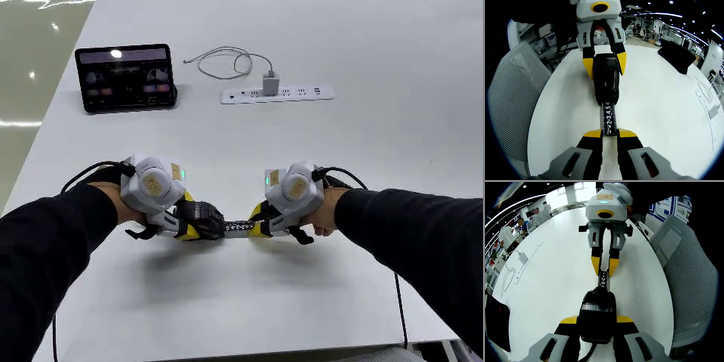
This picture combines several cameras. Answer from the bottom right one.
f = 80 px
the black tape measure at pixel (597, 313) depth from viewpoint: 0.08 m
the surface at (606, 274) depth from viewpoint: 0.20 m
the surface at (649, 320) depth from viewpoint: 0.14 m
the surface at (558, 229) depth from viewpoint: 0.43 m
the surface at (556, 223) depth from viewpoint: 0.56 m
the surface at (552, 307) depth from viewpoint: 0.16 m
